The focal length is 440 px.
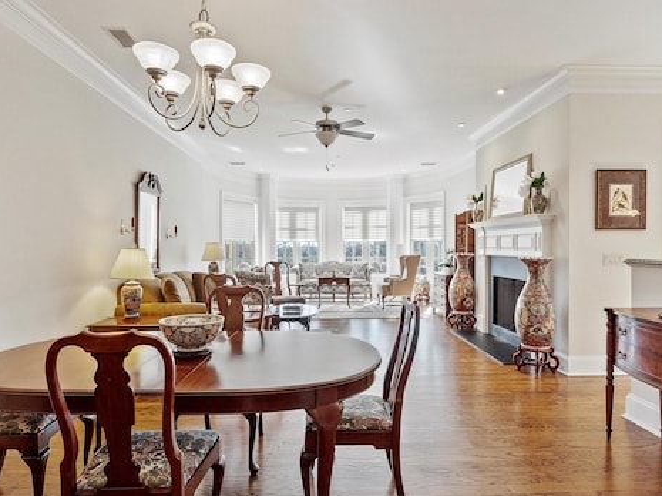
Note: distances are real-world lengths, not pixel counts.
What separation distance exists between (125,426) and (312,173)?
863cm

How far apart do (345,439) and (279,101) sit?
400 cm

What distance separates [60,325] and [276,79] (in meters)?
2.93

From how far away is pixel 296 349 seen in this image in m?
2.17

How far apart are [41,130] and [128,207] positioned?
1556 millimetres

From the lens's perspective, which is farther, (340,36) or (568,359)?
(568,359)

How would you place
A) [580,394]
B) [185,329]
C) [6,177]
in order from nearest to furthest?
[185,329], [6,177], [580,394]

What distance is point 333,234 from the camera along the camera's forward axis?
10712 millimetres

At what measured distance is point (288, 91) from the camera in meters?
4.72

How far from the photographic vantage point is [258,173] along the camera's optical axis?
9874mm

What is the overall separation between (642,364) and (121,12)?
4092 millimetres

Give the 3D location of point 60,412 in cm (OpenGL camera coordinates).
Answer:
(-87, -53, -141)

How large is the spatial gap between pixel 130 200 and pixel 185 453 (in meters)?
3.89

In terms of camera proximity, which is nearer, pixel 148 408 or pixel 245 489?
pixel 245 489

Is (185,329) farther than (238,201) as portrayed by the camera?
No

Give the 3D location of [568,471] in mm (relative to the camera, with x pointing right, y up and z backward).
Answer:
(1342, -1259, -2432)

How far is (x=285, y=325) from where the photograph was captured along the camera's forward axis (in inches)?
261

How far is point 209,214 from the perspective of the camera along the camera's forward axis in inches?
326

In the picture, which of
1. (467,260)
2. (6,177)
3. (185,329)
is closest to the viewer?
(185,329)

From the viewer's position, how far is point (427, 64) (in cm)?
406

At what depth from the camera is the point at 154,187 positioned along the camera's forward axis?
551 cm

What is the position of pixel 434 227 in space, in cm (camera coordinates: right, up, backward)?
(226, 44, -957)

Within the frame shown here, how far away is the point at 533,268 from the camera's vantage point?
174 inches
